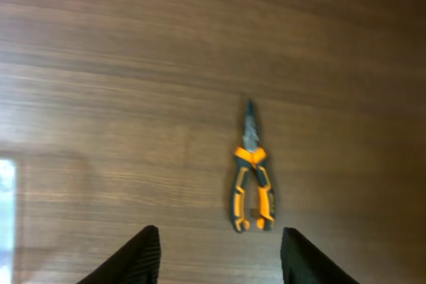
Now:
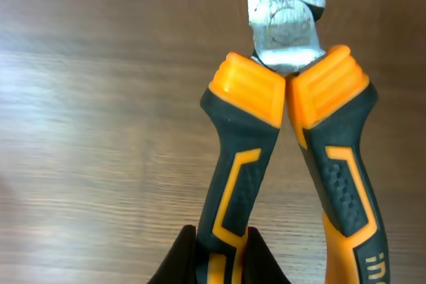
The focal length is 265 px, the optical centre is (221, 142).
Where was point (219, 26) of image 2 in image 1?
[236, 69]
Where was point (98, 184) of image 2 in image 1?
[155, 163]
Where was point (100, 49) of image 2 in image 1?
[163, 77]
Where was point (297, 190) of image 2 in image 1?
[279, 169]
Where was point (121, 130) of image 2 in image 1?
[173, 128]
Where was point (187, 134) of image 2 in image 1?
[214, 132]
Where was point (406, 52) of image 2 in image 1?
[338, 91]
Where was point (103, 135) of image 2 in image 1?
[161, 131]
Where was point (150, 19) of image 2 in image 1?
[196, 62]
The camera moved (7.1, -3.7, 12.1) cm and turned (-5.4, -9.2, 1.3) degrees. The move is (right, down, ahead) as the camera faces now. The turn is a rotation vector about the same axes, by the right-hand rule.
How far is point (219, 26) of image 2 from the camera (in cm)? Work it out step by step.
In image 1: (236, 69)
Lens distortion: small
Without the rotation = (236, 69) rotated by (5.4, 9.2, -1.3) degrees = (279, 38)
Parallax in x = 279 - 219 = 60 px
Pixels from centre = 279 - 221 = 58 px
Depth = (focal length * move right - pixels from centre * move ahead) / parallax = (265 * 7.1 - 58 * 12.1) / 60 = (1881.5 - 701.8) / 60 = 1179.7 / 60 = 19.7 cm
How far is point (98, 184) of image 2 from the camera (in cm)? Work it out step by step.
In image 1: (155, 163)
Lens distortion: small
Without the rotation = (155, 163) rotated by (5.4, 9.2, -1.3) degrees = (199, 139)
Parallax in x = 199 - 98 = 101 px
Pixels from centre = 199 - 221 = -22 px
Depth = (focal length * move right - pixels from centre * move ahead) / parallax = (265 * 7.1 - (-22) * 12.1) / 101 = (1881.5 - (-266.2)) / 101 = 2147.7 / 101 = 21.3 cm
